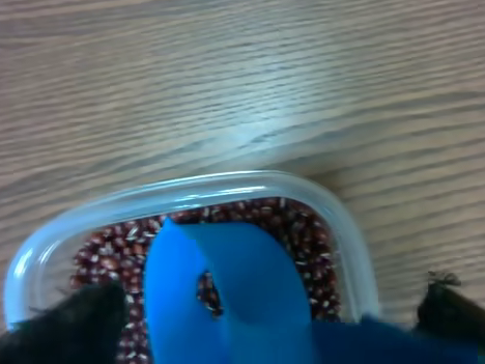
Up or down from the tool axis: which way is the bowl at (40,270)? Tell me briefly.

It's down.

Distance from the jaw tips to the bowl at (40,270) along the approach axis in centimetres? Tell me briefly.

About 4.7 cm along the axis.

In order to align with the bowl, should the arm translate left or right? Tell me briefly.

Should be left.

